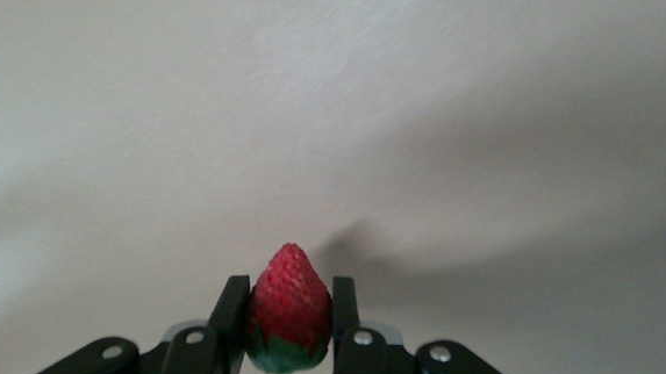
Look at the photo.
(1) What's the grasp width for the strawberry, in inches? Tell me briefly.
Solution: The width of the strawberry is 1.0 inches.
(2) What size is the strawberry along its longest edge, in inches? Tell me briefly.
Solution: The physical length of the strawberry comes to roughly 1.5 inches.
